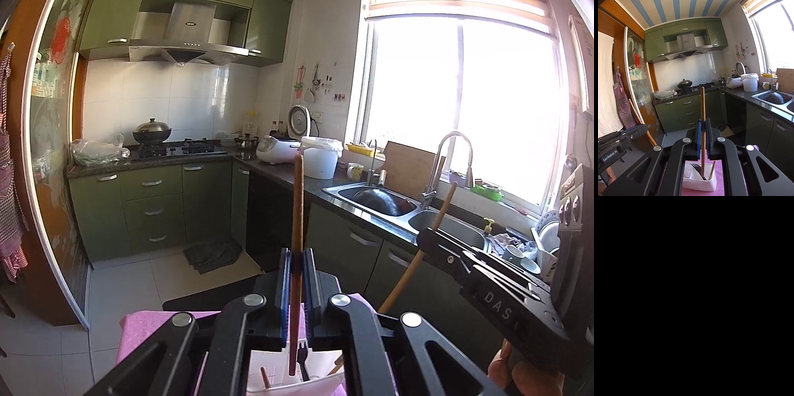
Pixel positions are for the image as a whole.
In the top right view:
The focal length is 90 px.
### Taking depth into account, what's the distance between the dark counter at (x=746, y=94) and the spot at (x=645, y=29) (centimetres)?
Roughly 227.1 cm

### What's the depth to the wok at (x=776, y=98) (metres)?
Roughly 0.629 m

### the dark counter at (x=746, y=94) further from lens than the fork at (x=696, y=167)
Yes

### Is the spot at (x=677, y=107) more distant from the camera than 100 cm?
Yes

